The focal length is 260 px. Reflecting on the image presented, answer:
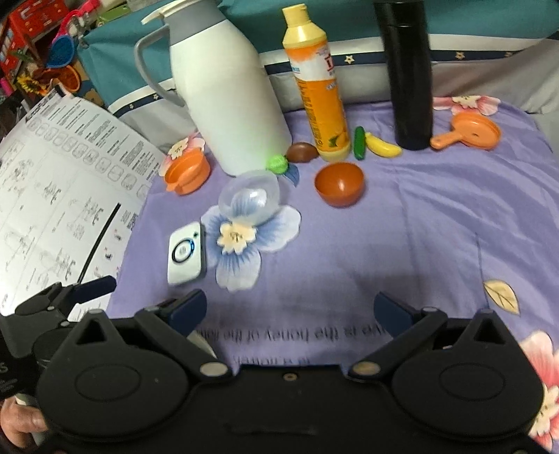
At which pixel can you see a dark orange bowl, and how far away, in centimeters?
[340, 183], 34.6 centimeters

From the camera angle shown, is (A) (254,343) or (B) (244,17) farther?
(B) (244,17)

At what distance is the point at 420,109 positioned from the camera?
1.000 feet

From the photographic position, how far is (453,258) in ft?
0.82

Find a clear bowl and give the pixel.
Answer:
(250, 199)

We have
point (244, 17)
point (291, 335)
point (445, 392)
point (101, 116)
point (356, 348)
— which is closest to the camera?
point (445, 392)

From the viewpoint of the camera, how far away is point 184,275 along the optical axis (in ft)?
1.12

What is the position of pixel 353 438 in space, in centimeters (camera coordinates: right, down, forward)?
(1.2, 3.8, 3.5)

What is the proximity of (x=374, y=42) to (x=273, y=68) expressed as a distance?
0.19 m

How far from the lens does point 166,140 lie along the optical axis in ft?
2.01

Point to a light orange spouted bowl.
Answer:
(187,170)

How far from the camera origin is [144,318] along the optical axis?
3.04 inches

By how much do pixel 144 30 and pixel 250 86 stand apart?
0.32 metres

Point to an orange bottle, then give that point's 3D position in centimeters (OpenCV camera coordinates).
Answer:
[319, 91], at (4.0, -17.8, 29.8)

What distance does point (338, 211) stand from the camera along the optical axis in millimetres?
340

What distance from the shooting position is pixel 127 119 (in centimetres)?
56.8

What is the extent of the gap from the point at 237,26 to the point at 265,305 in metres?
0.42

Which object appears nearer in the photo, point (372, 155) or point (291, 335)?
point (291, 335)

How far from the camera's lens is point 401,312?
9.8cm

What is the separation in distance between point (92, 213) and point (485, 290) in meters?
0.69

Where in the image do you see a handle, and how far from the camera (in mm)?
(447, 139), 327 mm

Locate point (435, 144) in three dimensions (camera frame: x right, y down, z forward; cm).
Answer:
(22.0, -13.0, 32.9)

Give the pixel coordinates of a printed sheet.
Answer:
(59, 195)
